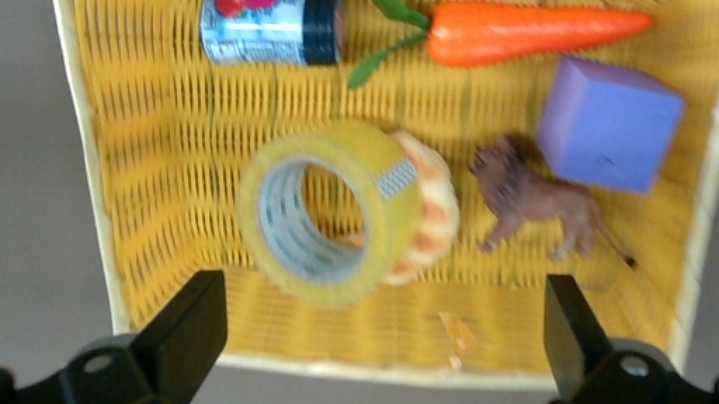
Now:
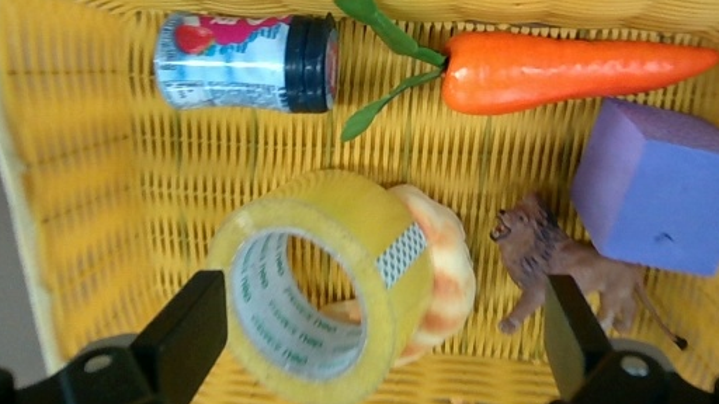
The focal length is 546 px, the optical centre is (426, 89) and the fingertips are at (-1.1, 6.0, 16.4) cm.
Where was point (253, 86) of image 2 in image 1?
[277, 43]
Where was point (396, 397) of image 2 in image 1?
[394, 315]
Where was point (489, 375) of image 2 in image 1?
[472, 295]
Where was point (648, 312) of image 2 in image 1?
[604, 239]
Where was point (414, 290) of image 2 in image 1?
[407, 209]
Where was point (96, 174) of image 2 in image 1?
[145, 123]
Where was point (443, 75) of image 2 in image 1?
[428, 35]
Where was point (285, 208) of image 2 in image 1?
[302, 140]
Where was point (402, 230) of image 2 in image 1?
[397, 161]
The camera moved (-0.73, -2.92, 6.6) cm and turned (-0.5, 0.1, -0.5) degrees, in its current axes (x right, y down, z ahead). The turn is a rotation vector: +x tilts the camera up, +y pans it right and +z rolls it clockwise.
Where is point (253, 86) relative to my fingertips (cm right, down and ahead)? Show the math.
Match in image 1: (277, 43)
Lens distortion: small
Corrected for the turn = (277, 43) rotated by (0.5, -0.1, 0.5) degrees = (276, 37)
Parallax in y = 37 − 86 = -49 px
Pixels from centre = 37 − 89 = -52 px
Depth = (focal length × move down − pixels from centre × move ahead) / parallax = (546 × (-2.92) − (-52) × 6.6) / (-49) = (-1594.32 − (-343.2)) / (-49) = -1251.12 / (-49) = 25.5 cm
Right of the camera = (x − centre x) × depth / focal length = (253 − 426) × 25.5 / 546 = -8.1 cm
Down from the camera = (y − centre y) × depth / focal length = (86 − 89) × 25.5 / 546 = -0.1 cm
Offset = (right, down, depth) − fingertips = (-8.1, -0.1, 25.5) − (-1.1, 6.0, 16.4) = (-7.0, -6.1, 9.1) cm
Would closing now pinch that exact spot? no
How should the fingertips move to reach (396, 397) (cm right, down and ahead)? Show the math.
Match in image 1: (394, 315)
Lens distortion: small
Corrected for the turn = (394, 315) rotated by (0.5, -0.1, 0.5) degrees = (391, 309)
Parallax in y = 309 − 397 = -88 px
Pixels from centre = 309 − 89 = 220 px
Depth = (focal length × move down − pixels from centre × move ahead) / parallax = (546 × (-2.92) − 220 × 6.6) / (-88) = (-1594.32 − 1452) / (-88) = -3046.32 / (-88) = 34.6 cm
Right of the camera ≈ -1.9 cm
Down from the camera ≈ 19.9 cm
Offset = (right, down, depth) − fingertips = (-1.9, 19.9, 34.6) − (-1.1, 6.0, 16.4) = (-0.8, 13.9, 18.2) cm
Would closing now pinch that exact spot? no
